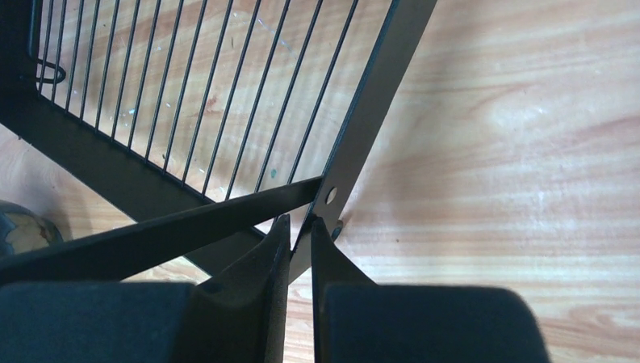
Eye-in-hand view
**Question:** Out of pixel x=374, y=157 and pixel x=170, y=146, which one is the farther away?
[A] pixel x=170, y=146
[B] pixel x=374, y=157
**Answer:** A

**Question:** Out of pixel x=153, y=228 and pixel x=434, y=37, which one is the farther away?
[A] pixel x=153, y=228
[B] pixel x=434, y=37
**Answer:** B

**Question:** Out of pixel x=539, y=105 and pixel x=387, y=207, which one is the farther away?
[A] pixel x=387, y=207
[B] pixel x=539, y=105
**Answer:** A

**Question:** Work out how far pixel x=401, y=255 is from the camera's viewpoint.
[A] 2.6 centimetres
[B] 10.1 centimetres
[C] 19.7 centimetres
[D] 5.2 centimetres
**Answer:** C

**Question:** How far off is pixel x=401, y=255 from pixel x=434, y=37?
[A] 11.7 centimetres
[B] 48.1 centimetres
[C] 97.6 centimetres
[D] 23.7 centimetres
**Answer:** A

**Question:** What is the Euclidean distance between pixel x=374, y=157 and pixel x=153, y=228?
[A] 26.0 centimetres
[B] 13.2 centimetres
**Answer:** B

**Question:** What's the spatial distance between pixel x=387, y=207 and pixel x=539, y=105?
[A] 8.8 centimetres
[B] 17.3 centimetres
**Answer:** A

